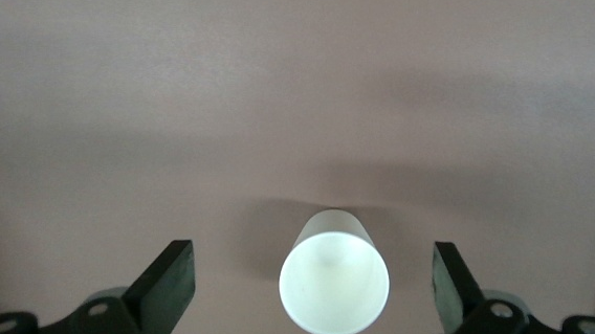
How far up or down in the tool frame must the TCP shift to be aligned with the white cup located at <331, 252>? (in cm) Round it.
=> It's 8 centimetres down in the gripper's frame.
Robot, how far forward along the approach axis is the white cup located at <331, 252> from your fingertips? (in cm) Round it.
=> Looks like 19 centimetres.
